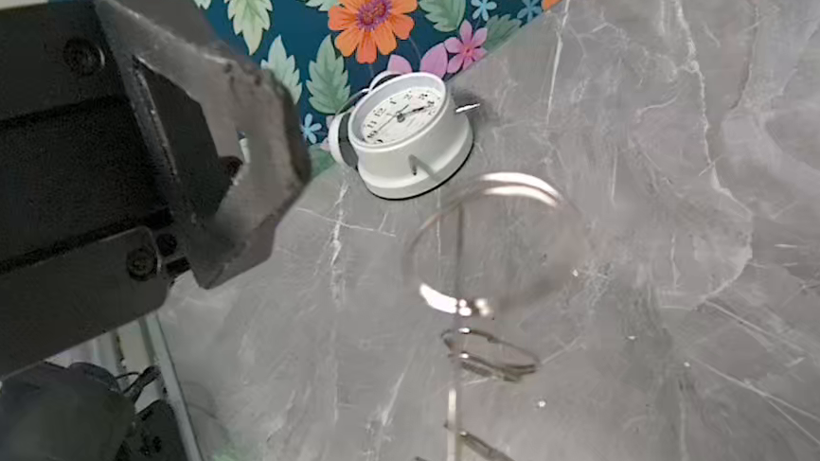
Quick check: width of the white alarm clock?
~107 mm

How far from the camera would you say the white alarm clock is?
~577 mm

